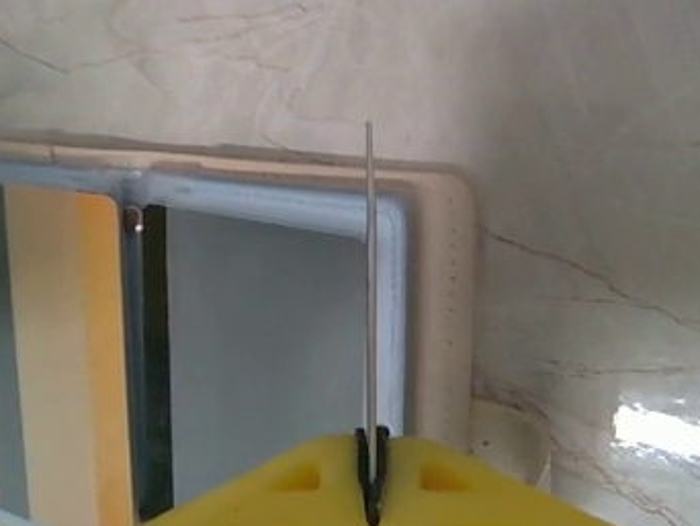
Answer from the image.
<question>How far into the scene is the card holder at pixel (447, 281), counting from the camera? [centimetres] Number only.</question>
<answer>14.5</answer>
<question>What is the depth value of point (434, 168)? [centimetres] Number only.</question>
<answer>14.4</answer>
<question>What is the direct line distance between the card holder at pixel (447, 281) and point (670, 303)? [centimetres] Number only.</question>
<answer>3.7</answer>
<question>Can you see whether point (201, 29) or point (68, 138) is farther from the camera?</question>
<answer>point (68, 138)</answer>
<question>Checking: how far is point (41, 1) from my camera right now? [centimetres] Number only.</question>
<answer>18.2</answer>
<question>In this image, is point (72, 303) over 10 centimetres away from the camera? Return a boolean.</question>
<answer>True</answer>
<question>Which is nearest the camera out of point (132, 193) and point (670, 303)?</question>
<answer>point (670, 303)</answer>
